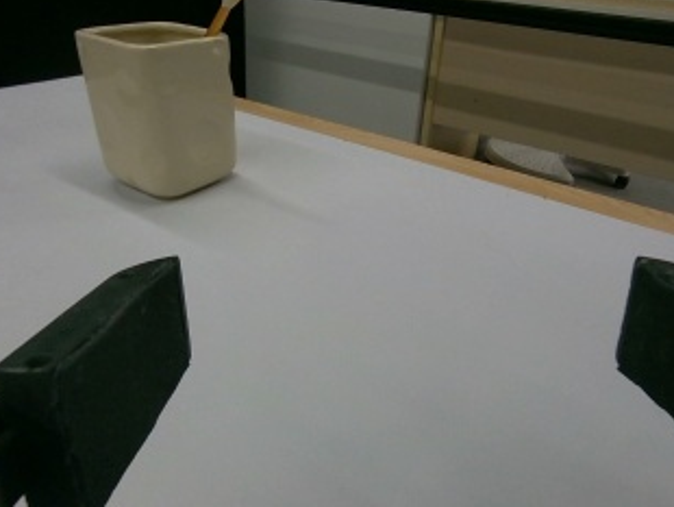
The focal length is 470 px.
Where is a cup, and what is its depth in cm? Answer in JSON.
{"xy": [155, 66], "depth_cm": 29.1}
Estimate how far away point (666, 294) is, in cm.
7.4
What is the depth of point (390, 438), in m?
0.188
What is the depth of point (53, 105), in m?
0.521
